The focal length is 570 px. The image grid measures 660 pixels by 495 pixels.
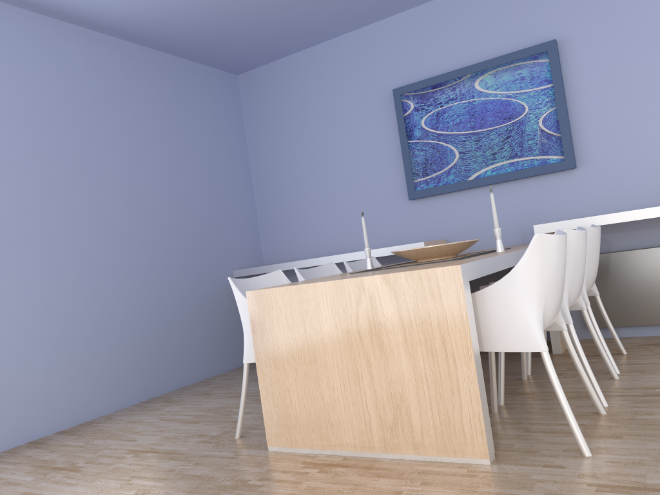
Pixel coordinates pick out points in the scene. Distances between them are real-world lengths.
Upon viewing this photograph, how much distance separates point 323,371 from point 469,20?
3.15 m

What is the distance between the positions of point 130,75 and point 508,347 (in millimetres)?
3567

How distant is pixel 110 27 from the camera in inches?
163

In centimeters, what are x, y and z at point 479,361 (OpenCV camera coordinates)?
(55, 42, 208)

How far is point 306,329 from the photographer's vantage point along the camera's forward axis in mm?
2408

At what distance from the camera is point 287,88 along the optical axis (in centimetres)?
521

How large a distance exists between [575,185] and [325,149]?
2.08m

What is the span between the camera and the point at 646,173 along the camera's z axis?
3.77 m

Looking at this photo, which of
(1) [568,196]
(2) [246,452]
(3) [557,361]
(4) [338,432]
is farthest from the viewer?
(1) [568,196]

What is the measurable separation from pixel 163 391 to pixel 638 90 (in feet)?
12.8

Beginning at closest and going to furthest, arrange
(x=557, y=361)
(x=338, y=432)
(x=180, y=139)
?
(x=338, y=432)
(x=557, y=361)
(x=180, y=139)

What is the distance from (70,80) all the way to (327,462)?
314 centimetres

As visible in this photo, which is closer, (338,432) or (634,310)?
(338,432)

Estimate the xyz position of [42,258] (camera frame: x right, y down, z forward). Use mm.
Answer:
(-1800, 67, 3576)

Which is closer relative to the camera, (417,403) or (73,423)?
(417,403)

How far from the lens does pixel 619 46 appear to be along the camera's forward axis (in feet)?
12.5

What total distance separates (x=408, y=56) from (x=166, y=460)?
347 centimetres

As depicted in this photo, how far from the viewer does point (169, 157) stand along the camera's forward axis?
4608mm

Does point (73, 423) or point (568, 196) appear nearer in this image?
point (73, 423)

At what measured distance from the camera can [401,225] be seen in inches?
185

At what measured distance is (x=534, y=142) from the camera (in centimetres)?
405

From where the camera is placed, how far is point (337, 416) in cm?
235

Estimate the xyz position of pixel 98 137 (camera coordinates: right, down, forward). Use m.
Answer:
(-1.64, -0.78, 4.05)
